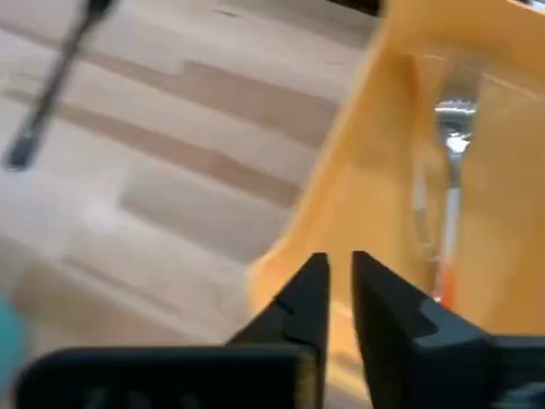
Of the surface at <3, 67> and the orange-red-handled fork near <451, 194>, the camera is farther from the surface at <3, 67>.
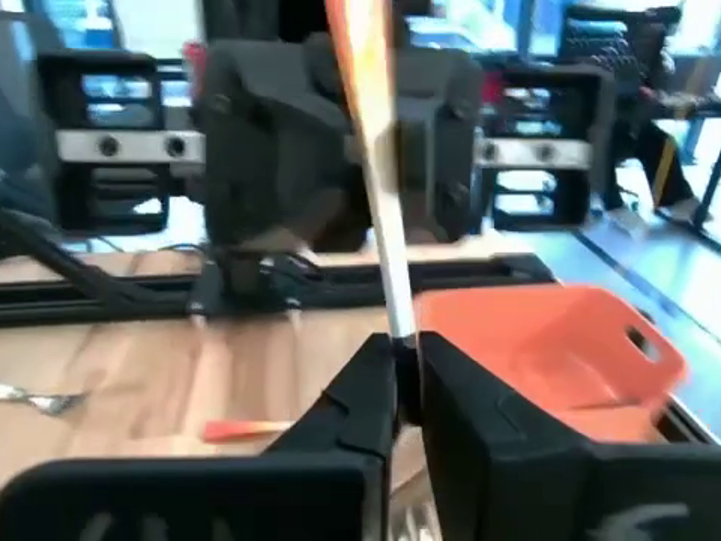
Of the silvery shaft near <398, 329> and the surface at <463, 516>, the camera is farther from the silvery shaft near <398, 329>.
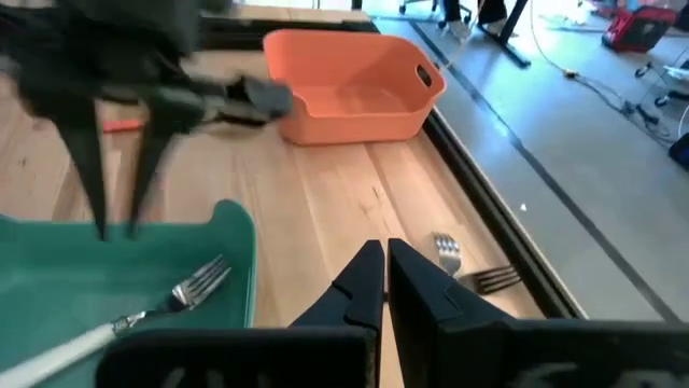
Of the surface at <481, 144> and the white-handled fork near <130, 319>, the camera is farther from the surface at <481, 144>.
